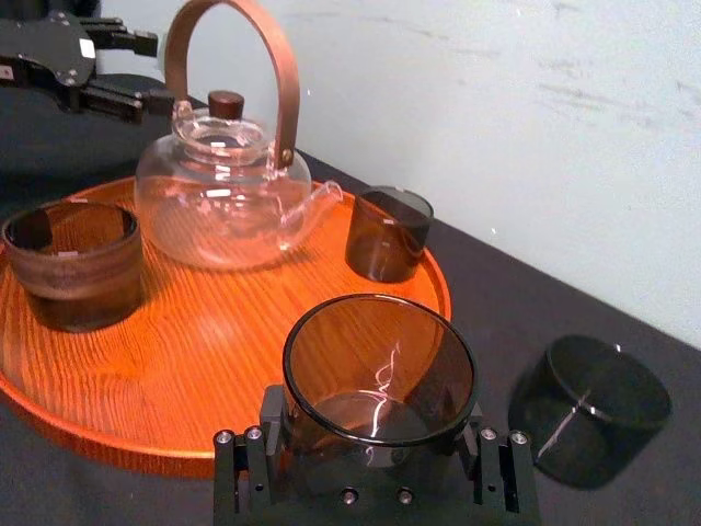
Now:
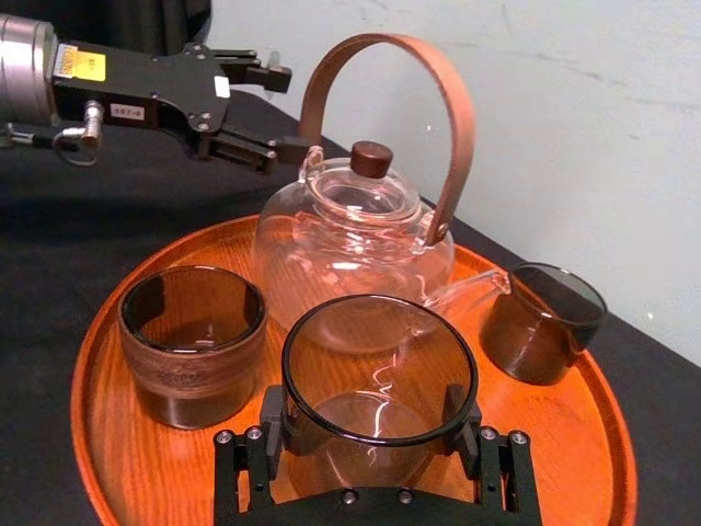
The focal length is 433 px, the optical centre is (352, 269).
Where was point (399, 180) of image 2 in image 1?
[255, 123]
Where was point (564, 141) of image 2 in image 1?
[416, 93]
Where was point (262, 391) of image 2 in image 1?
[148, 303]
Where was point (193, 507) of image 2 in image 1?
[85, 382]
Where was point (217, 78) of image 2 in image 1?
[82, 41]
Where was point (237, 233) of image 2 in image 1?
[129, 191]
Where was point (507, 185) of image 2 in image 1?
[378, 137]
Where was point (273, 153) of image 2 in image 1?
[139, 103]
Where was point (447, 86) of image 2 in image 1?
[262, 31]
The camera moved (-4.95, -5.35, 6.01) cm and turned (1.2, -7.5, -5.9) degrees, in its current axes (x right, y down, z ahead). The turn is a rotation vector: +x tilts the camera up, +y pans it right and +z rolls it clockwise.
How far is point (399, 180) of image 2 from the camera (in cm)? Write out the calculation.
Match in image 1: (255, 123)
Lens distortion: small
Without the rotation = (255, 123) rotated by (-1.2, 7.5, 5.9) degrees = (328, 129)
Disparity in x = 328 - 399 = -71 px
Pixels from centre = 328 - 352 = -24 px
Depth = (focal length · move right - pixels from centre · move ahead) / disparity = (433 · (-4.95) - (-24) · 6.01) / (-71) = (-2143.35 - (-144.24)) / (-71) = -1999.11 / (-71) = 28.2 cm
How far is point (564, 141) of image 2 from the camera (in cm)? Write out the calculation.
Match in image 1: (416, 93)
Lens distortion: small
Without the rotation = (416, 93) rotated by (-1.2, 7.5, 5.9) degrees = (492, 109)
Disparity in x = 492 - 564 = -72 px
Pixels from centre = 492 - 352 = 140 px
Depth = (focal length · move right - pixels from centre · move ahead) / disparity = (433 · (-4.95) - 140 · 6.01) / (-72) = (-2143.35 - 841.4) / (-72) = -2984.75 / (-72) = 41.5 cm
